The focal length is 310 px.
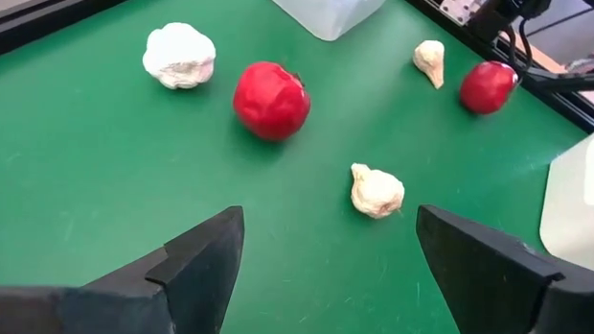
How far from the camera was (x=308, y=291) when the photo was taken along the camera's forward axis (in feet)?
0.83

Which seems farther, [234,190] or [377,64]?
[377,64]

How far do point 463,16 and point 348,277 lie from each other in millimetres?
509

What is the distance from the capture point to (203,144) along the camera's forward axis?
28.3 centimetres

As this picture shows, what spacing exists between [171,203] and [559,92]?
2.101 feet

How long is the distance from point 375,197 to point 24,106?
0.30 metres

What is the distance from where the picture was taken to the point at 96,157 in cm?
24.8

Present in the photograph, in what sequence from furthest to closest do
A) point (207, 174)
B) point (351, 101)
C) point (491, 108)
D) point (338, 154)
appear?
point (491, 108), point (351, 101), point (338, 154), point (207, 174)

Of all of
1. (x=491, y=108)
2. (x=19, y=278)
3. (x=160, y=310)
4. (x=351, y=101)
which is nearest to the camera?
(x=160, y=310)

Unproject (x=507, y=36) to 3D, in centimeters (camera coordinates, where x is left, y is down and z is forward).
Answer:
(-37.6, -23.2, 54.7)

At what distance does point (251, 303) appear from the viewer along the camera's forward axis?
0.769 ft

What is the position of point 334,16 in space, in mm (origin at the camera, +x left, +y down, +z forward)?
(-46, -181, 374)

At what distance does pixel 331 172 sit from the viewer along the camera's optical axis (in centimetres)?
31.5

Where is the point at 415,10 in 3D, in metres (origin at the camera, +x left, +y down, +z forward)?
(-0.204, -0.270, 0.532)

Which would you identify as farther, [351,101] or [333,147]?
[351,101]

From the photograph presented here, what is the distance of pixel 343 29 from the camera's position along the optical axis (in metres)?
0.40

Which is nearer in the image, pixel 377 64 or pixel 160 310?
pixel 160 310

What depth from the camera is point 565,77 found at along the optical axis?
50.8cm

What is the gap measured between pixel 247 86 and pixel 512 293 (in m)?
0.24

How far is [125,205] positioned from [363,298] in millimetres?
208

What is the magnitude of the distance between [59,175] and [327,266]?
22.2cm

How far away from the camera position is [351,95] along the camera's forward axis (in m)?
0.38

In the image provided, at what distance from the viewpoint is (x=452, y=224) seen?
85 mm
